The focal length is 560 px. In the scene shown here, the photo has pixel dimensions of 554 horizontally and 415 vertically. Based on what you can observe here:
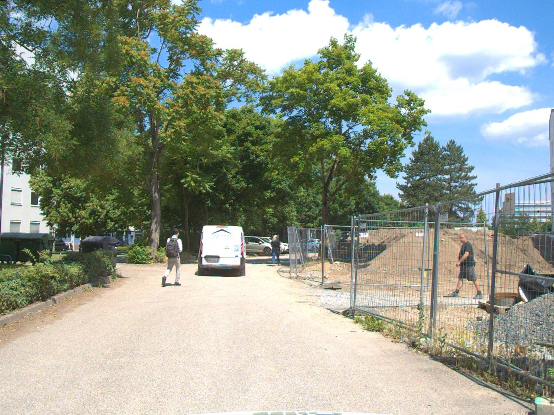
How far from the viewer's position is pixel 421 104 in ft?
95.7

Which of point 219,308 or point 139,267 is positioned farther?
point 139,267

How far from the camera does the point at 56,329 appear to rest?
8732mm

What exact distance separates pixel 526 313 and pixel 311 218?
220 ft

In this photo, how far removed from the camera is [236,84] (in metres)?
31.5

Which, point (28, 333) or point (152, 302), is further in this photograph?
point (152, 302)

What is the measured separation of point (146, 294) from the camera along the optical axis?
1493cm

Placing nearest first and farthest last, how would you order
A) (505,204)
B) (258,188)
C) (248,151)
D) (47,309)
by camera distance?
(505,204)
(47,309)
(248,151)
(258,188)

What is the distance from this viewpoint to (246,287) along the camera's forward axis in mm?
18095

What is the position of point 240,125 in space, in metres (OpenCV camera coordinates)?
(-2.62, -5.69, 40.39)

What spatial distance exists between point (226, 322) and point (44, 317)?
320cm

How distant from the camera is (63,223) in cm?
4178

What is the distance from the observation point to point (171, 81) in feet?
94.2

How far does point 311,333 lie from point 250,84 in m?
23.1

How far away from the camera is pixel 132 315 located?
10.7 meters

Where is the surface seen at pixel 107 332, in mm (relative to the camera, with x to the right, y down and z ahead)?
(-2609, 1833, 8582)

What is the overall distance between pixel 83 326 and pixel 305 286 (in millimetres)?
10600

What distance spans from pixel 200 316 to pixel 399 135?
1920 cm

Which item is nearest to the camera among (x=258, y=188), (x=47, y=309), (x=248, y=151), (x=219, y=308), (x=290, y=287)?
(x=47, y=309)

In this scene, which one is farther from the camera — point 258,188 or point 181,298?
point 258,188

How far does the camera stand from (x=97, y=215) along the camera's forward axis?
138 feet

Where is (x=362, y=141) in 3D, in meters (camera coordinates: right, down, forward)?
(4.33, -3.23, 28.56)

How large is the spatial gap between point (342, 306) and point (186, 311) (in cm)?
387
